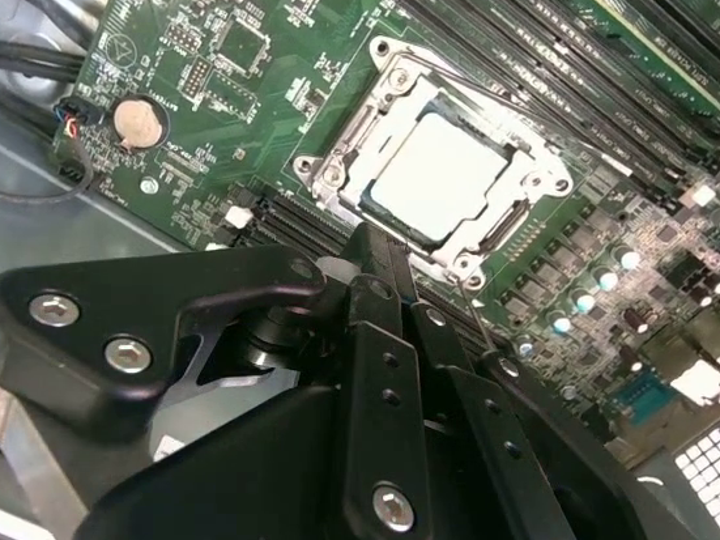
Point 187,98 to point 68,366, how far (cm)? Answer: The estimated distance from point 68,366 to point 187,98 is 17.2 cm.
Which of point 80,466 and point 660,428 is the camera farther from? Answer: Of point 80,466 and point 660,428, the camera is farther from point 660,428.
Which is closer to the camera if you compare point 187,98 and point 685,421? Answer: For point 187,98 versus point 685,421, closer to the camera is point 187,98.
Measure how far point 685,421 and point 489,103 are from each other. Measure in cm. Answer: Measured in 3D, the distance from point 685,421 to point 489,103 is 17.5 cm.
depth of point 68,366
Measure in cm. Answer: Seen from the camera, point 68,366 lies at a depth of 6.5 cm.
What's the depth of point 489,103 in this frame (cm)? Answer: In camera coordinates, point 489,103 has a depth of 20.9 cm.
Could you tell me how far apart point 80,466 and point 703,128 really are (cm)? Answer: As the crow flies, point 80,466 to point 703,128 is 23.8 cm.
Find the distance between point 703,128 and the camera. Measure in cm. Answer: The image puts point 703,128 at a depth of 20.8 cm.
